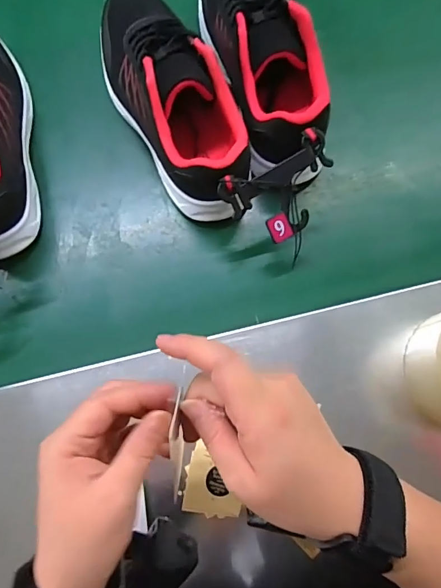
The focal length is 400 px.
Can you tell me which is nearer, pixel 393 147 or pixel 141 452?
pixel 141 452

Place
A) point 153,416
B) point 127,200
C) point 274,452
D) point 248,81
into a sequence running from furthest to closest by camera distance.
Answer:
point 127,200 → point 248,81 → point 153,416 → point 274,452

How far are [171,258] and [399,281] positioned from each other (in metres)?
0.22

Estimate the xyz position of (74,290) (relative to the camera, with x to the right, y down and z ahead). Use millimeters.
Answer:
(-146, -4, 400)

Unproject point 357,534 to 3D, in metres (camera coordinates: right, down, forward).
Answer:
(0.070, 0.123, 0.203)

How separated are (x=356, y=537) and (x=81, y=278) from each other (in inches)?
12.66

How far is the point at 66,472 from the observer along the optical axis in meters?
0.20

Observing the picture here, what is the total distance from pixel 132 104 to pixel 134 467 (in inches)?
13.51

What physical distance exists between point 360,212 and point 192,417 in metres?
0.30

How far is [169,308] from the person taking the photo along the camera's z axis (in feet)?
1.30

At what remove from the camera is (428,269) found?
0.40 meters

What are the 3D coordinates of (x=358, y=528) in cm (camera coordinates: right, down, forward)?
(7.1, 12.1, 20.4)

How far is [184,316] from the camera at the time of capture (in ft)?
1.29

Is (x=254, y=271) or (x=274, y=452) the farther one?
(x=254, y=271)

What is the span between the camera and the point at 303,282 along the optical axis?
398 mm

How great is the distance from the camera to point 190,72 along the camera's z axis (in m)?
0.38

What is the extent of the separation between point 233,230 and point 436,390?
0.23 metres

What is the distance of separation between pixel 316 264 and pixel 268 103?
179 mm

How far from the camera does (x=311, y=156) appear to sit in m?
0.36

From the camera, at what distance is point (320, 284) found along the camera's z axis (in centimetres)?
39.3

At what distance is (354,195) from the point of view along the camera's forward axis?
42.7 centimetres

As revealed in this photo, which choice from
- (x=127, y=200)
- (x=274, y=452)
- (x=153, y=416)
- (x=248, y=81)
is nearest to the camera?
(x=274, y=452)

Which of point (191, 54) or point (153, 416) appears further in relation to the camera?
point (191, 54)
